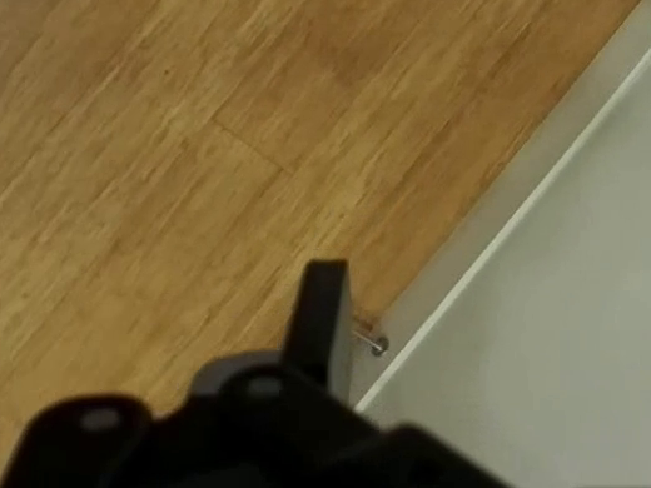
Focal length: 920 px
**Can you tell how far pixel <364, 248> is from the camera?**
Approximately 4.3 ft.

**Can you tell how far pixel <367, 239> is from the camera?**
Approximately 4.3 ft.

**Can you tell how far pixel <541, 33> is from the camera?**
Approximately 4.1 ft.

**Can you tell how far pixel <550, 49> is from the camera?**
Approximately 4.2 ft.

